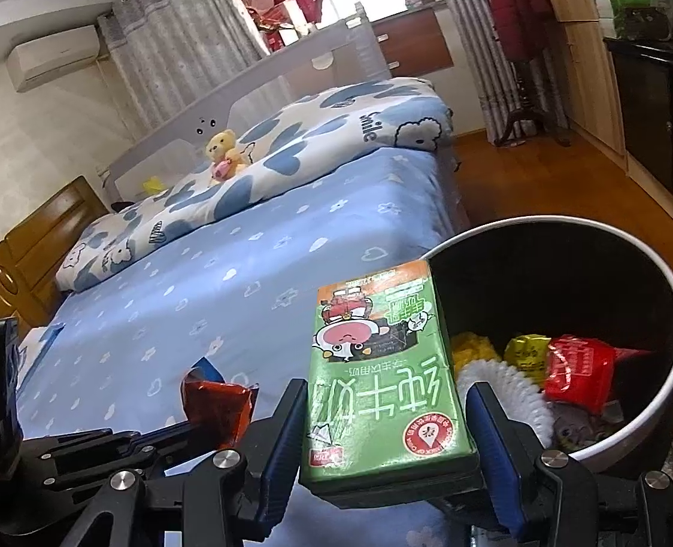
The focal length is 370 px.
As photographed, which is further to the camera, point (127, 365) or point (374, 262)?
point (127, 365)

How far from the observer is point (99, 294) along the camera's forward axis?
131.7cm

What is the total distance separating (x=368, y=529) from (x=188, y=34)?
2.730 m

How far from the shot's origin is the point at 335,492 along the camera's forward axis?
3.40 inches

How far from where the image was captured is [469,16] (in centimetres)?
161.0

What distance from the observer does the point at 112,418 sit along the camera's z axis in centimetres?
53.5

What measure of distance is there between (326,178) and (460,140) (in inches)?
64.15

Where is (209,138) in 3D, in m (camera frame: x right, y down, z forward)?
(-0.657, -0.684, 1.723)

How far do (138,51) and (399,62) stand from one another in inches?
74.30

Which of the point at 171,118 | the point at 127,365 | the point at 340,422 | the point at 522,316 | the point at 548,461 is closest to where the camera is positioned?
the point at 548,461

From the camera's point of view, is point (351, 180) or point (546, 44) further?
point (546, 44)

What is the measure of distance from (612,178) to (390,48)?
1.519m

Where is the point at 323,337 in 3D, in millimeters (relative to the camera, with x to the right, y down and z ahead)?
(-4, 21, 121)

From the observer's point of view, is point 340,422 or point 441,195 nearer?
point 340,422

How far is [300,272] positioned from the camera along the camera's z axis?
571 millimetres

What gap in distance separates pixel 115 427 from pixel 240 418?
0.477m

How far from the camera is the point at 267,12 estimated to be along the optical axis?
2.160m

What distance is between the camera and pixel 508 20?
4.282ft

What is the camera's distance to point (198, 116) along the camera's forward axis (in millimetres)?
1665

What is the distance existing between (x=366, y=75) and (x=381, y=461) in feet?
5.153

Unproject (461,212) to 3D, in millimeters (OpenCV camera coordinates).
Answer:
(358, -181, 1022)

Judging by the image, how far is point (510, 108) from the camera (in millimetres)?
1855

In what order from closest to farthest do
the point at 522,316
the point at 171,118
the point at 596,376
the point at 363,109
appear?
1. the point at 596,376
2. the point at 522,316
3. the point at 363,109
4. the point at 171,118
